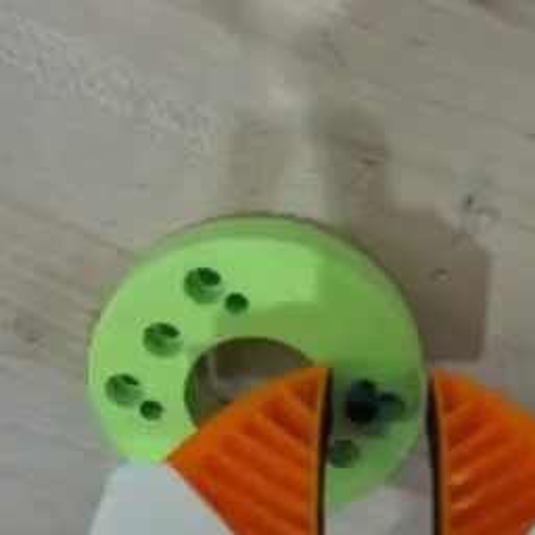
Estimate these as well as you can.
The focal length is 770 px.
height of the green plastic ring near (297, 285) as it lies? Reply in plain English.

Its top is 3.0 centimeters up.

